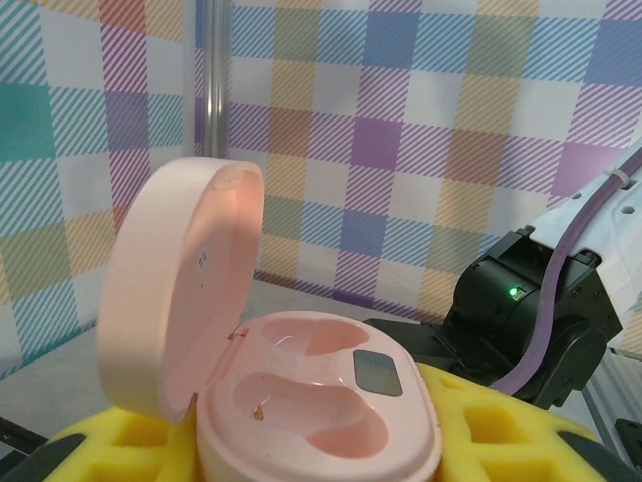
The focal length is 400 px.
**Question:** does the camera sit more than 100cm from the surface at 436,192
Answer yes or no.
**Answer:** No.

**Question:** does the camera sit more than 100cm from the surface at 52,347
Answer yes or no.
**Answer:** No.

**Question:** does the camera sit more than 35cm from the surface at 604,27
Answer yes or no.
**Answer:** Yes.

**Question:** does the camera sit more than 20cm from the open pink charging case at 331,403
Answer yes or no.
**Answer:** No.

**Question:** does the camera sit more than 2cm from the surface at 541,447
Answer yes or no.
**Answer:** Yes.

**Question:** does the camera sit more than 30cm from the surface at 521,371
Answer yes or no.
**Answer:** No.

